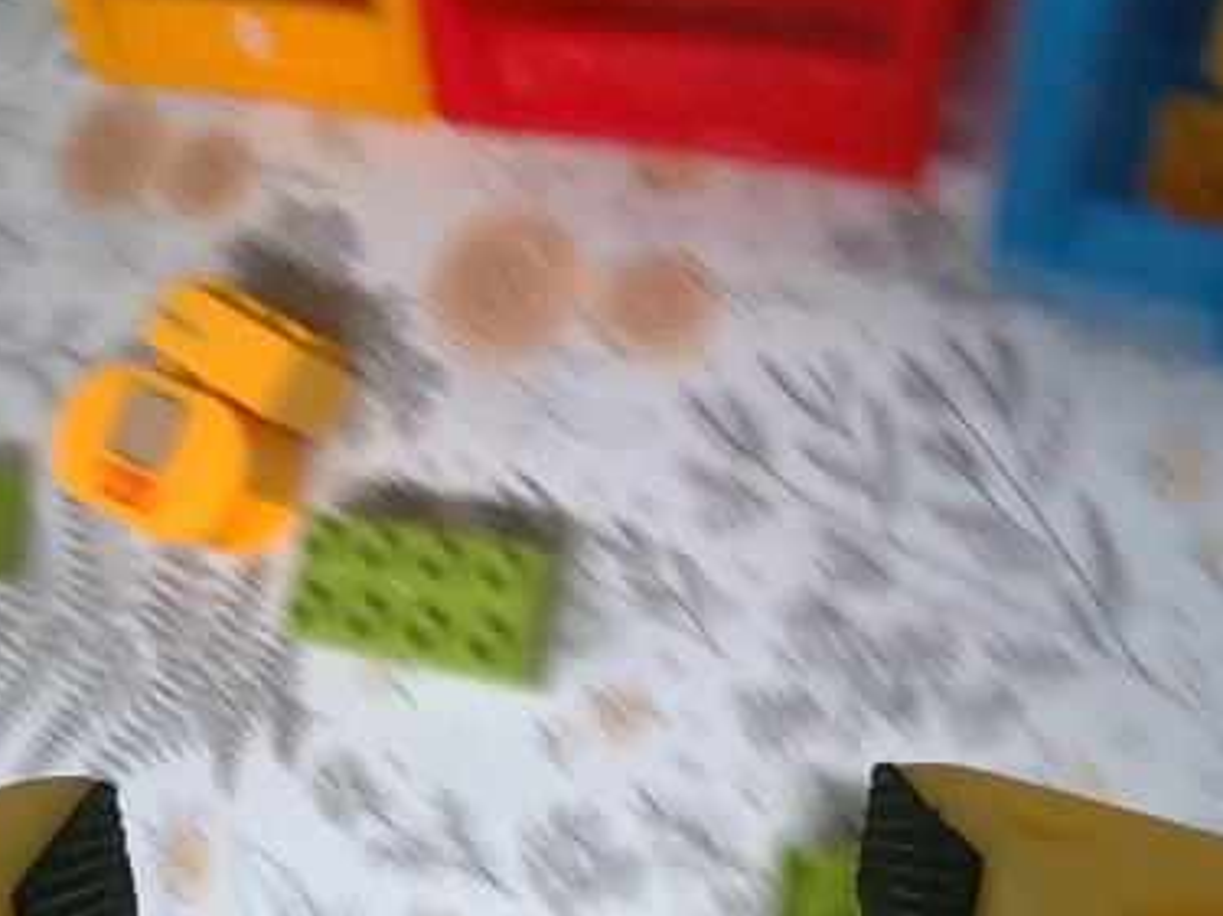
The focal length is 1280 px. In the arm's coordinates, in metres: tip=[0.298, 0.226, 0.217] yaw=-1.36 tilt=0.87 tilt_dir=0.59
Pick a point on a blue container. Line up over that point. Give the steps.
Blue container: pixel (1123, 216)
Spot straight below the gripper: (871, 810)
Gap right in the picture ≈ 0.062 m
Gap up in the picture ≈ 0.098 m
Picture right, in the arm's axes = (cos(yaw), sin(yaw)) = (cos(-1.36), sin(-1.36)) = (0.209, -0.978)
Picture up, in the arm's axes = (-sin(yaw), cos(yaw)) = (0.978, 0.209)
Move = gap right × picture right + gap up × picture up = 0.062 × (0.209, -0.978) + 0.098 × (0.978, 0.209) = (0.109, -0.040) m
Target = tip + move = (0.298, 0.226) + (0.109, -0.040) = (0.407, 0.186) m
Length of the move = √(0.109² + (-0.040)²) = 0.116 m
Lined up to begin with (within 0.02 m)? 0.116 ≥ 0.02, so no
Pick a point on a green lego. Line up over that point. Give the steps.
Green lego: pixel (428, 588)
Spot straight below the gripper: (871, 810)
Gap right in the picture ≈ -0.092 m
Gap up in the picture ≈ 0.050 m
Picture right, in the arm's axes = (cos(yaw), sin(yaw)) = (cos(-1.36), sin(-1.36)) = (0.209, -0.978)
Picture up, in the arm's axes = (-sin(yaw), cos(yaw)) = (0.978, 0.209)
Move = gap right × picture right + gap up × picture up = -0.092 × (0.209, -0.978) + 0.050 × (0.978, 0.209) = (0.030, 0.100) m
Target = tip + move = (0.298, 0.226) + (0.030, 0.100) = (0.328, 0.326) m
Length of the move = √(0.030² + 0.100²) = 0.104 m
Lined up to begin with (within 0.02 m)? 0.104 ≥ 0.02, so no
